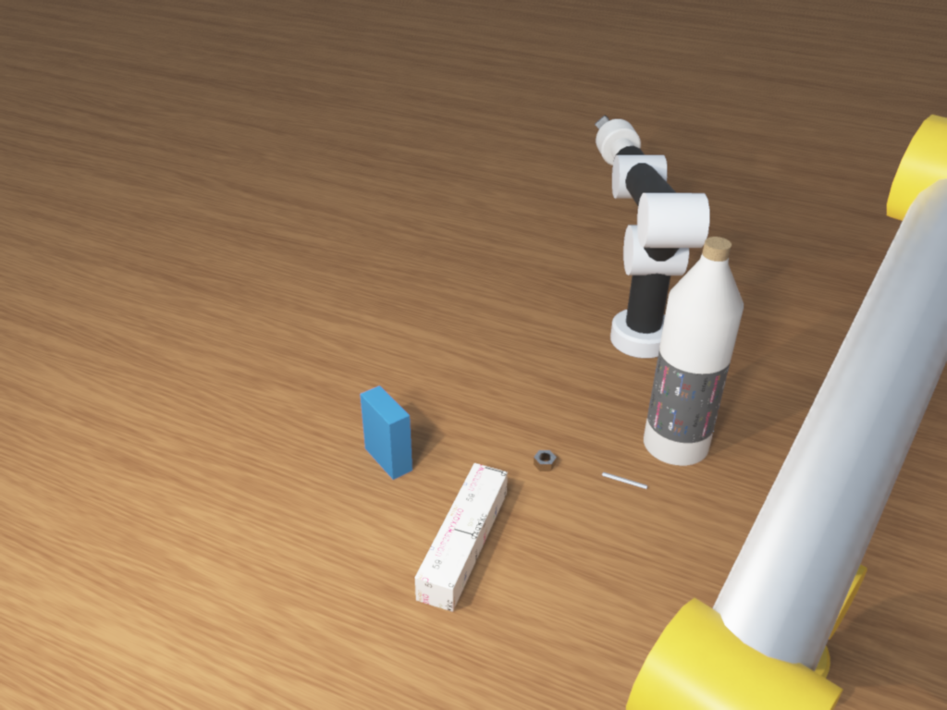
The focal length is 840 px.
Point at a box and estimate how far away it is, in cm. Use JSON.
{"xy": [461, 538], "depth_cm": 96.2}
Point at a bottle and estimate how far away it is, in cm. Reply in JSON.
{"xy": [694, 358], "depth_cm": 101.4}
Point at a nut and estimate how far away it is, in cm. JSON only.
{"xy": [545, 457], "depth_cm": 112.0}
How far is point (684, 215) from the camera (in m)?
1.11
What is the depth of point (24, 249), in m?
1.55
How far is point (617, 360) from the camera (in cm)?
130.2
